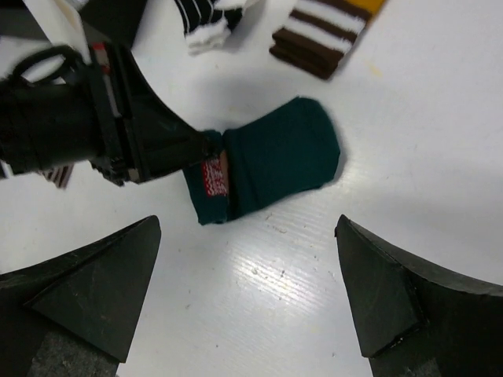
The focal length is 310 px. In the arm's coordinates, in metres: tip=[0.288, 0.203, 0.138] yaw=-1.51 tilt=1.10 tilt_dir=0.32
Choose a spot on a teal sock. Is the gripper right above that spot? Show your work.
Teal sock: at (284, 155)
Going straight down, the gripper lands at: (321, 231)
Error right in the image ≈ -0.031 m
Error up in the image ≈ 0.069 m
Image right, in the arm's axes = (cos(yaw), sin(yaw)) = (cos(-1.51), sin(-1.51)) = (0.061, -0.998)
Image up, in the arm's axes = (-sin(yaw), cos(yaw)) = (0.998, 0.061)
Move = error right · image right + error up · image up = -0.031 · (0.061, -0.998) + 0.069 · (0.998, 0.061) = (0.067, 0.035) m
Goal = tip + move = (0.288, 0.203) + (0.067, 0.035) = (0.355, 0.238) m
Length of the move = √(0.067² + 0.035²) = 0.076 m
Lined up (within 0.02 m)? 0.076 ≥ 0.02, so no
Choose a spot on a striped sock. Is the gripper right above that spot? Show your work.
Striped sock: at (322, 29)
Going straight down, the gripper lands at: (321, 231)
Error right in the image ≈ 0.010 m
Error up in the image ≈ 0.182 m
Image right, in the arm's axes = (cos(yaw), sin(yaw)) = (cos(-1.51), sin(-1.51)) = (0.061, -0.998)
Image up, in the arm's axes = (-sin(yaw), cos(yaw)) = (0.998, 0.061)
Move = error right · image right + error up · image up = 0.010 · (0.061, -0.998) + 0.182 · (0.998, 0.061) = (0.182, 0.001) m
Goal = tip + move = (0.288, 0.203) + (0.182, 0.001) = (0.470, 0.204) m
Length of the move = √(0.182² + 0.001²) = 0.182 m
Lined up (within 0.02 m)? 0.182 ≥ 0.02, so no
